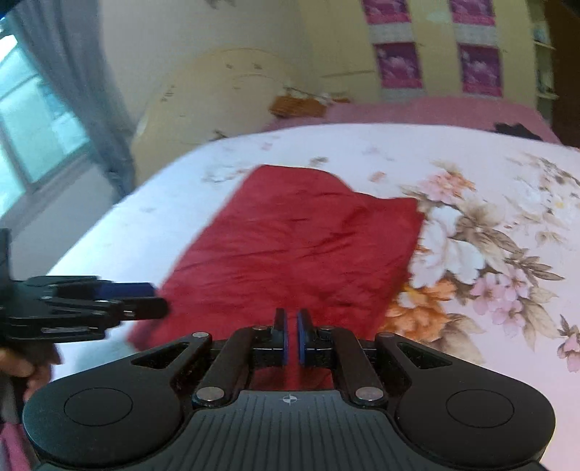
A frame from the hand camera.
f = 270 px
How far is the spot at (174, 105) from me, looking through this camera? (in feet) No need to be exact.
4 ft
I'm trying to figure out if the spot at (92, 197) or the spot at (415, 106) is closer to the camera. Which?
the spot at (92, 197)
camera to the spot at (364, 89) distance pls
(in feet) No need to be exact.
7 ft
